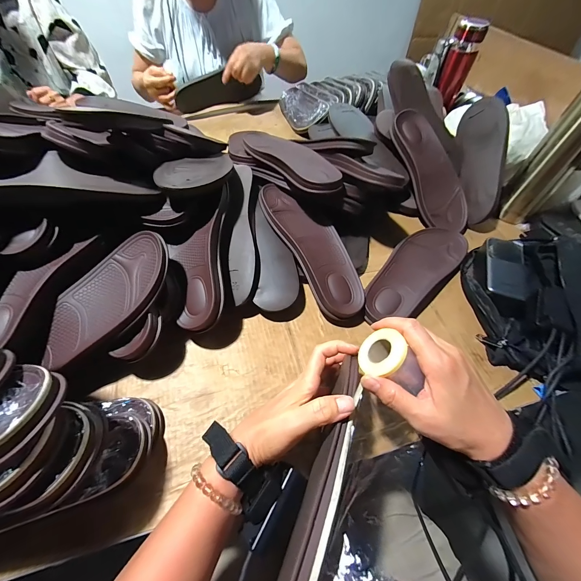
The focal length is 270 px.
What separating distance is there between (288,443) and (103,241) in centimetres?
36.0

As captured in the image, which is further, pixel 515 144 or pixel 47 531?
pixel 515 144

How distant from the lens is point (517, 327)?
415mm

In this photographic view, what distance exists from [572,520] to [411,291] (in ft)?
0.93

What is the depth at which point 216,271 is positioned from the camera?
359 mm

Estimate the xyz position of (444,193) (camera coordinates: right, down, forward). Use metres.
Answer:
(0.313, -0.196, 0.549)

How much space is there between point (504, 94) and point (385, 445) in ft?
2.79

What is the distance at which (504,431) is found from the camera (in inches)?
8.93

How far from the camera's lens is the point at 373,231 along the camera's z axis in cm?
52.2

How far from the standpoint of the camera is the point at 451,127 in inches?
27.79

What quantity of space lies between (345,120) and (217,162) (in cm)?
34.1

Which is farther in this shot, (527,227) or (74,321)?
(527,227)

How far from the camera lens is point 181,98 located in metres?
0.77

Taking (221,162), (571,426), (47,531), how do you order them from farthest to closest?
(571,426), (221,162), (47,531)

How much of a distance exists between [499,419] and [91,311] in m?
0.45

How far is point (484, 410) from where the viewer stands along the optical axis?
8.96 inches

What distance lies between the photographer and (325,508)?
0.21 meters

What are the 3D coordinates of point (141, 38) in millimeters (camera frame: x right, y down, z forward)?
(-467, -787, 845)

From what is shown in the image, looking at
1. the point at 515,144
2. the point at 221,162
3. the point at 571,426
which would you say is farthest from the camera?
the point at 571,426

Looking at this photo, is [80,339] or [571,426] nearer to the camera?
[80,339]

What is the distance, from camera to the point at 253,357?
36.9cm

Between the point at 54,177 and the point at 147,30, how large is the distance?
0.84 m

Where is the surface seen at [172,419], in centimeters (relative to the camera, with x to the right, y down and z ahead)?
(-14.4, 15.7, 32.1)
